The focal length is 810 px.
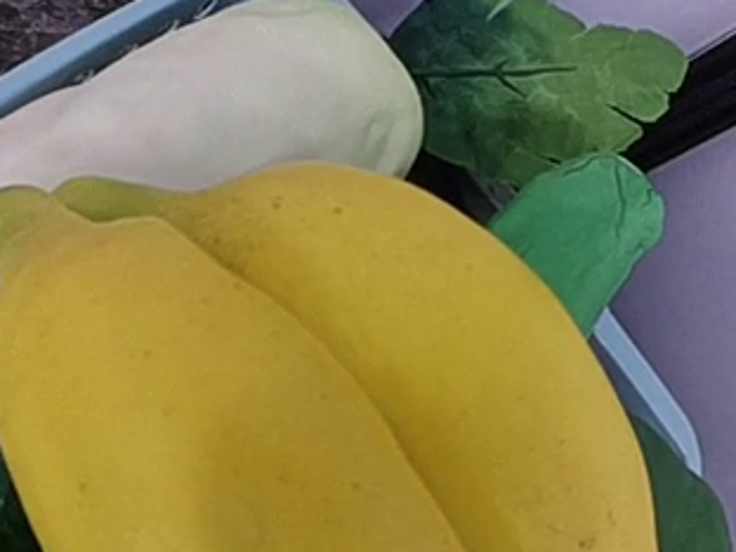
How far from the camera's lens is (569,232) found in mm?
157

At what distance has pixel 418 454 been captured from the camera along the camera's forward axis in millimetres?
78

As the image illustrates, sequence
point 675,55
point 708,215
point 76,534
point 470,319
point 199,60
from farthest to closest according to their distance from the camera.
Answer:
point 708,215 > point 675,55 > point 199,60 > point 470,319 > point 76,534

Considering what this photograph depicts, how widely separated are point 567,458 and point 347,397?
30mm

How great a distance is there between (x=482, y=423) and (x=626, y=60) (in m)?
0.168

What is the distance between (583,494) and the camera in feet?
0.281

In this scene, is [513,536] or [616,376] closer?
[513,536]

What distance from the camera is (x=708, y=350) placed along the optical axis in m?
0.365

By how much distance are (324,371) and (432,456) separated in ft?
0.056

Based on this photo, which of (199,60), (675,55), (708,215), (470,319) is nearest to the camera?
(470,319)

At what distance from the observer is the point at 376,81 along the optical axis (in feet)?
0.532

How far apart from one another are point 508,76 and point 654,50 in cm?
4.8

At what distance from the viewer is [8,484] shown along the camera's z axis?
0.092 metres

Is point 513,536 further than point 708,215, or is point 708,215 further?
point 708,215

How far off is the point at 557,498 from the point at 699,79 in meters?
0.344

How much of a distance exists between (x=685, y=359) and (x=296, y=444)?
35.1 cm

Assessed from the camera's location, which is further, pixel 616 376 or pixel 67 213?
pixel 616 376

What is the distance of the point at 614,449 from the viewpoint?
0.091 meters

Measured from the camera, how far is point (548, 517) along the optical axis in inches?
3.23

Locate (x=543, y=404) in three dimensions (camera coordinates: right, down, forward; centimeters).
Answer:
(1.9, 1.4, 8.5)

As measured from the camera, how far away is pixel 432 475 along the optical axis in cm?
7.8

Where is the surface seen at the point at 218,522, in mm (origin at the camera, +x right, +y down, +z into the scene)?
(-12, 19, 60)

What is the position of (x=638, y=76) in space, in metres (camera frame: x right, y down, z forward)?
(0.076, -0.058, 0.216)
